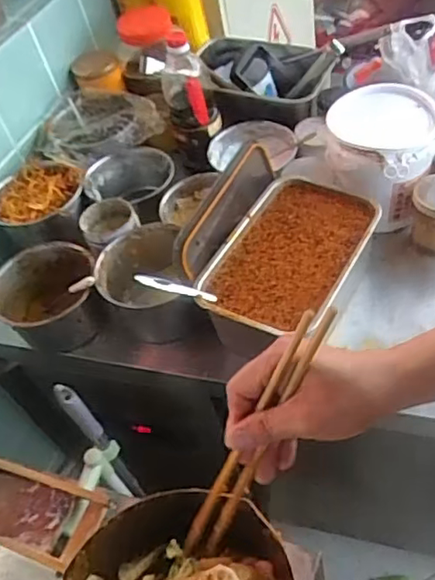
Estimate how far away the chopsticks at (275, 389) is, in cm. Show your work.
Edge pixels: (331, 307), (201, 552)
Actual span ≈ 21.7 cm
Apparent span = √((331 - 201)² + (552 - 307)²) = 277 px
Focal length ≈ 590 px
Distance = focal length · actual span / apparent span = 590 · 21.7 / 277 = 46.2 cm
